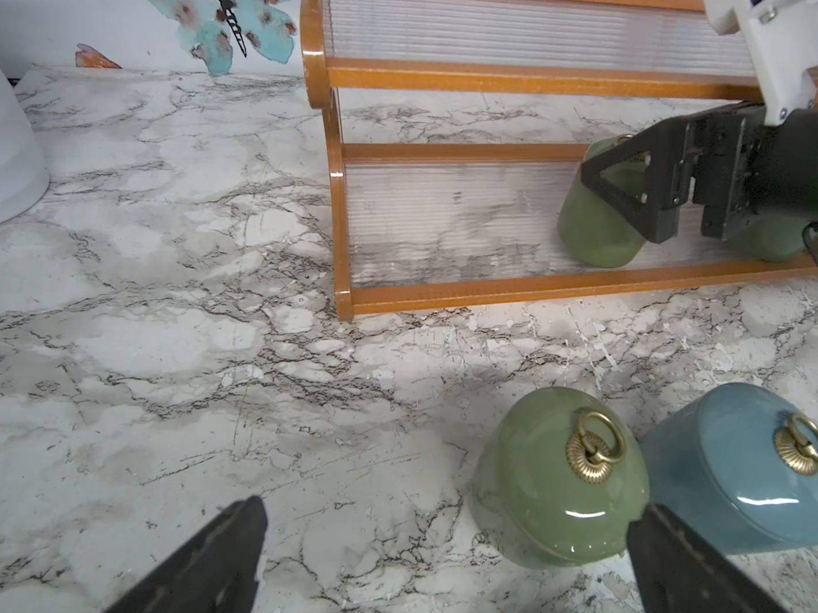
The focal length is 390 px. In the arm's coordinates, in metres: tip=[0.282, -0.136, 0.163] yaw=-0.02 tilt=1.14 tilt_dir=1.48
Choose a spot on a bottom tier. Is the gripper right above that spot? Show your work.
Bottom tier: pixel (451, 210)
Going straight down, the gripper lands at: (404, 574)
Gap right in the picture ~ 0.029 m
Gap up in the picture ~ 0.275 m
Picture right, in the arm's axes = (cos(yaw), sin(yaw)) = (cos(-0.02), sin(-0.02)) = (1.000, -0.020)
Picture up, in the arm's axes = (-sin(yaw), cos(yaw)) = (0.020, 1.000)
Move = gap right * picture right + gap up * picture up = 0.029 * (1.000, -0.020) + 0.275 * (0.020, 1.000) = (0.035, 0.274) m
Goal = tip + move = (0.282, -0.136) + (0.035, 0.274) = (0.317, 0.138) m
Distance to move = sqrt(0.035**2 + 0.274**2) = 0.276 m
Lined up (within 0.02 m)? 0.276 >= 0.02, so no
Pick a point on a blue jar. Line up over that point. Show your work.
Blue jar: pixel (744, 470)
Going straight down, the gripper lands at: (404, 574)
Gap right in the picture ~ 0.157 m
Gap up in the picture ~ 0.034 m
Picture right, in the arm's axes = (cos(yaw), sin(yaw)) = (cos(-0.02), sin(-0.02)) = (1.000, -0.020)
Picture up, in the arm's axes = (-sin(yaw), cos(yaw)) = (0.020, 1.000)
Move = gap right * picture right + gap up * picture up = 0.157 * (1.000, -0.020) + 0.034 * (0.020, 1.000) = (0.158, 0.031) m
Goal = tip + move = (0.282, -0.136) + (0.158, 0.031) = (0.440, -0.105) m
Distance to move = sqrt(0.158**2 + 0.031**2) = 0.161 m
Lined up before moving (within 0.02 m)? 0.161 >= 0.02, so no
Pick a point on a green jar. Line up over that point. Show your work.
Green jar: pixel (559, 496)
Going straight down, the gripper lands at: (404, 574)
Gap right in the picture ~ 0.061 m
Gap up in the picture ~ 0.020 m
Picture right, in the arm's axes = (cos(yaw), sin(yaw)) = (cos(-0.02), sin(-0.02)) = (1.000, -0.020)
Picture up, in the arm's axes = (-sin(yaw), cos(yaw)) = (0.020, 1.000)
Move = gap right * picture right + gap up * picture up = 0.061 * (1.000, -0.020) + 0.020 * (0.020, 1.000) = (0.061, 0.019) m
Goal = tip + move = (0.282, -0.136) + (0.061, 0.019) = (0.343, -0.117) m
Distance to move = sqrt(0.061**2 + 0.019**2) = 0.064 m
Lined up before moving (within 0.02 m)? 0.064 >= 0.02, so no
